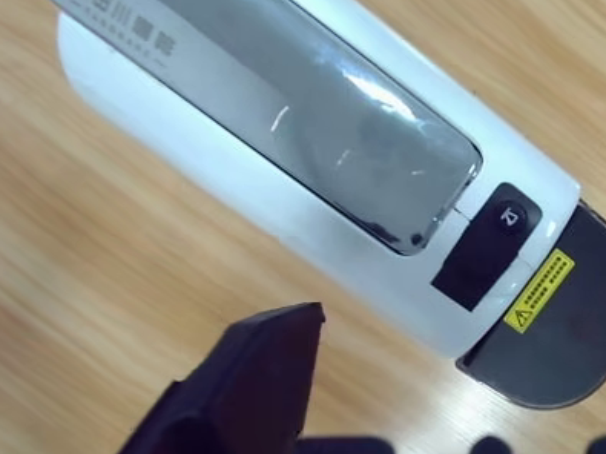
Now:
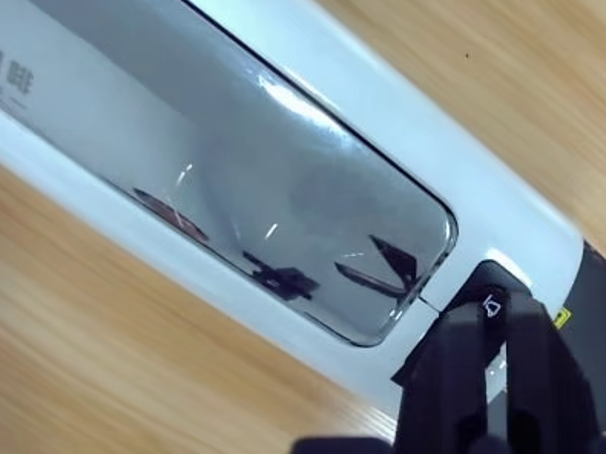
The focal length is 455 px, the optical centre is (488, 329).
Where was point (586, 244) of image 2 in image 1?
[582, 199]
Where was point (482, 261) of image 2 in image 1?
[502, 183]
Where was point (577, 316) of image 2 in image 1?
[579, 264]
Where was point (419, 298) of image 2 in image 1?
[454, 209]
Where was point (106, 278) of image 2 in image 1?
[158, 285]
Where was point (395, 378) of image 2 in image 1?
[434, 282]
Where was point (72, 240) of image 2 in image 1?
[131, 251]
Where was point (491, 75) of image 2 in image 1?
[496, 108]
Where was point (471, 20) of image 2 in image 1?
[478, 65]
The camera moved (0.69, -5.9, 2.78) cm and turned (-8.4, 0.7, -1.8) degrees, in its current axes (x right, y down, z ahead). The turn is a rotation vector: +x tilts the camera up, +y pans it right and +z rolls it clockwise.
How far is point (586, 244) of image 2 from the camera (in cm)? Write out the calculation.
Match in image 1: (582, 199)
Lens distortion: small
Corrected for the turn = (582, 199) rotated by (8.4, -0.7, 1.8) degrees = (587, 127)
Disparity in y = 127 - 244 = -117 px
Pixels from centre = 127 - 329 = -202 px
Depth = (focal length * move down - pixels from centre * move ahead) / disparity = (455 * (-5.9) - (-202) * 2.78) / (-117) = (-2684.5 - (-561.56)) / (-117) = -2122.94 / (-117) = 18.1 cm
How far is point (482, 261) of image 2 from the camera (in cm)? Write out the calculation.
Match in image 1: (502, 183)
Lens distortion: small
Corrected for the turn = (502, 183) rotated by (8.4, -0.7, 1.8) degrees = (503, 106)
Disparity in y = 106 - 261 = -155 px
Pixels from centre = 106 - 329 = -223 px
Depth = (focal length * move down - pixels from centre * move ahead) / disparity = (455 * (-5.9) - (-223) * 2.78) / (-155) = (-2684.5 - (-619.94)) / (-155) = -2064.56 / (-155) = 13.3 cm
